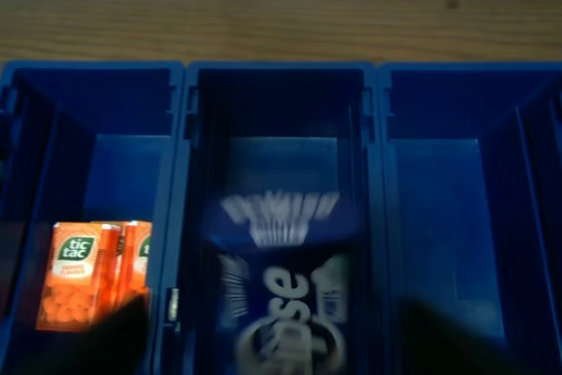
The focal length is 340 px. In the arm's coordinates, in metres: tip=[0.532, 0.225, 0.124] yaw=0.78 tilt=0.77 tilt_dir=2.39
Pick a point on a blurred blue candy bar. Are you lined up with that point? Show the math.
Blurred blue candy bar: pixel (282, 302)
Where the gripper would land if lowered straight down: (288, 291)
Offset right in the image ≈ -0.003 m
Offset up in the image ≈ -0.006 m
Image right, in the arm's axes = (cos(yaw), sin(yaw)) = (cos(0.78), sin(0.78)) = (0.711, 0.703)
Image up, in the arm's axes = (-sin(yaw), cos(yaw)) = (-0.703, 0.711)
Move = offset right × image right + offset up × image up = -0.003 × (0.711, 0.703) + (-0.006) × (-0.703, 0.711) = (0.002, -0.006) m
New position = tip + move = (0.532, 0.225) + (0.002, -0.006) = (0.534, 0.219) m
Distance to move = √(0.002² + (-0.006)²) = 0.006 m
Lined up (within 0.02 m)? 0.006 < 0.02, so yes
